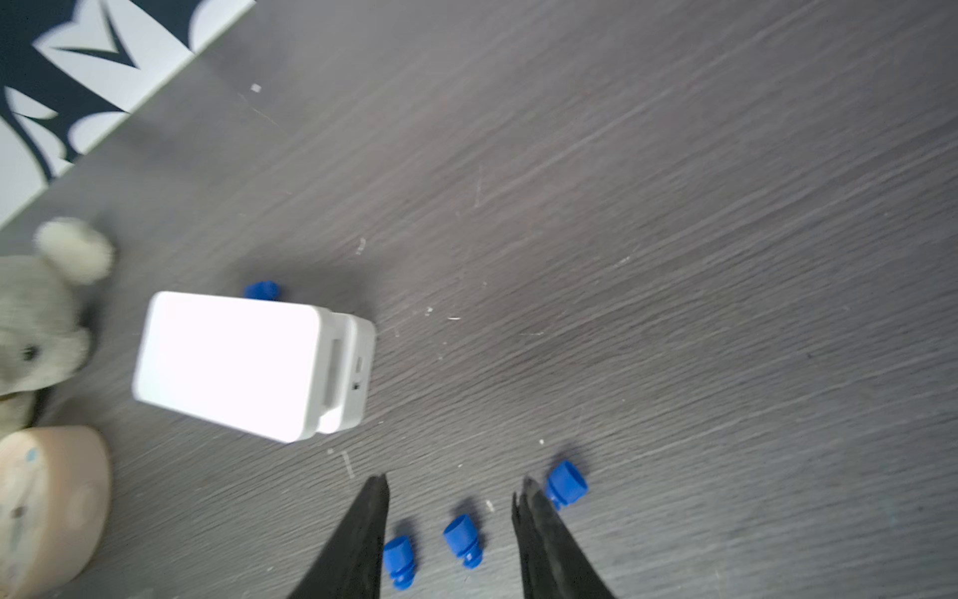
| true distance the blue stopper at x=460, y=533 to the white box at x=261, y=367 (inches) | 5.3 |
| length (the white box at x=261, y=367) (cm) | 15.3 |
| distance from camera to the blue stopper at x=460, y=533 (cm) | 17.3 |
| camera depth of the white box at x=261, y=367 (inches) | 7.3 |
